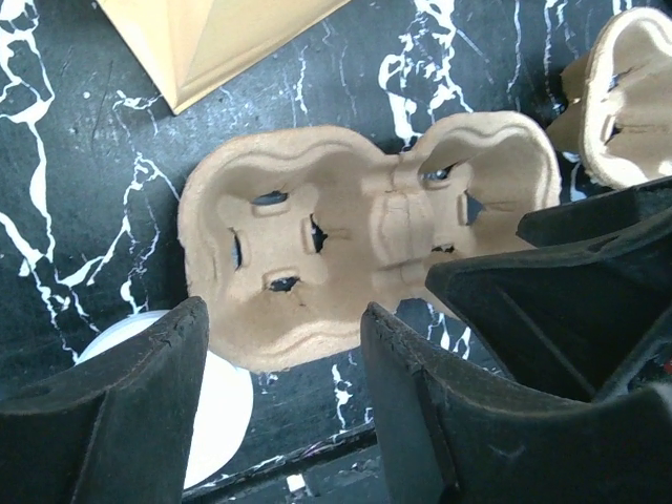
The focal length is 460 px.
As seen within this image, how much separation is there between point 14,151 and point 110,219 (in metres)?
0.049

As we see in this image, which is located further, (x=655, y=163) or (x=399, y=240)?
(x=655, y=163)

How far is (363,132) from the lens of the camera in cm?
26.1

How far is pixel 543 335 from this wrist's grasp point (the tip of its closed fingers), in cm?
8.8

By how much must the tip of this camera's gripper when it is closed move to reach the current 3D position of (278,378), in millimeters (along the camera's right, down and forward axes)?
(-15, 52, 105)

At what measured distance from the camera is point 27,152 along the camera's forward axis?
18.6cm

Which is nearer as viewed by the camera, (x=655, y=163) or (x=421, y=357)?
(x=421, y=357)

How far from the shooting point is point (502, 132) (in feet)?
0.817

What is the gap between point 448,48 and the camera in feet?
0.924

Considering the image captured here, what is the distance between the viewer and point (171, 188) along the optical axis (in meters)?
0.216

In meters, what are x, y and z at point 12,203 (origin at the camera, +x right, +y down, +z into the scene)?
(-0.142, -0.022, 0.185)

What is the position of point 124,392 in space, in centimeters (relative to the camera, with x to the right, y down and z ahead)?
(-3.6, 2.4, 7.3)

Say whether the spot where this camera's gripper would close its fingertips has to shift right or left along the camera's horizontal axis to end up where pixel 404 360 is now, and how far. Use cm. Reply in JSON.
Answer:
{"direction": "right", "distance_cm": 3.2}

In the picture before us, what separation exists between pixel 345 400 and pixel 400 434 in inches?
7.29

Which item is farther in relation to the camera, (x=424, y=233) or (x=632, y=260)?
(x=424, y=233)

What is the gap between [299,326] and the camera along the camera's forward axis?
0.211m

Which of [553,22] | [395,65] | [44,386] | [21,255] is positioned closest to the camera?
[44,386]

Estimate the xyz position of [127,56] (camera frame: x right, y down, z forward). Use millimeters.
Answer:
(-96, -91, 201)

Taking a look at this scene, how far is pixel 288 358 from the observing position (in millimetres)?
204

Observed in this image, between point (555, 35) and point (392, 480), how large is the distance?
1.053ft

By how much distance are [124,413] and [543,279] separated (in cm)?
13.2

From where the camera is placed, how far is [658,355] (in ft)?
0.413

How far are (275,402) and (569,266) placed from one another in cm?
17.2

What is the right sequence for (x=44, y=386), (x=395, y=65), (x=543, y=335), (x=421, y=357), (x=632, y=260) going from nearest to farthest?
(x=44, y=386)
(x=421, y=357)
(x=632, y=260)
(x=543, y=335)
(x=395, y=65)

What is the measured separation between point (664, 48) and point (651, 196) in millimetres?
168

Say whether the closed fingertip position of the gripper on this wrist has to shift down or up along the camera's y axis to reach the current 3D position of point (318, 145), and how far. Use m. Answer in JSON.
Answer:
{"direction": "up", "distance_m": 0.066}

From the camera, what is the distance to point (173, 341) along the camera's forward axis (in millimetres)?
104
